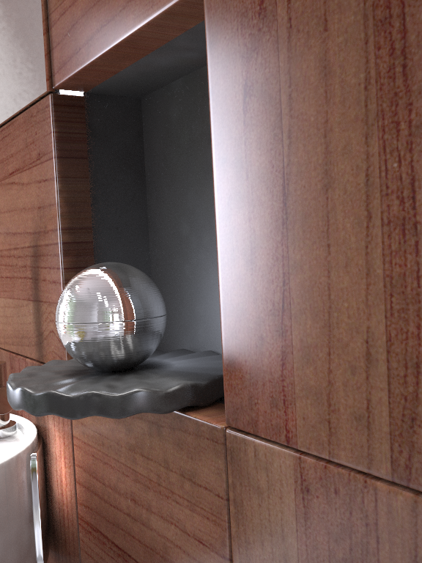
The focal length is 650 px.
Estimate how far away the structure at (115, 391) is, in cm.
61.9
